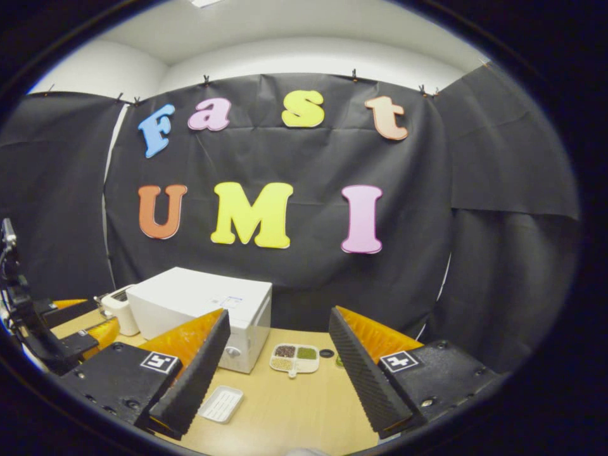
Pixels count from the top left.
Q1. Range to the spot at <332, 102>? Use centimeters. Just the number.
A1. 78.9

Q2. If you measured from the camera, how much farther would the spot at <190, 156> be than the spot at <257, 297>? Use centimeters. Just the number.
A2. 21.6

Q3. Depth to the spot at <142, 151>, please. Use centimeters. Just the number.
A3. 80.4

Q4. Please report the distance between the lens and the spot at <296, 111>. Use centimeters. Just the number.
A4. 80.2

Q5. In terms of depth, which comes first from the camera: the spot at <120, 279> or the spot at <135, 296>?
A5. spot at <135, 296>

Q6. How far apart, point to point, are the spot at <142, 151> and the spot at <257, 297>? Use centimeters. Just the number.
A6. 108.9

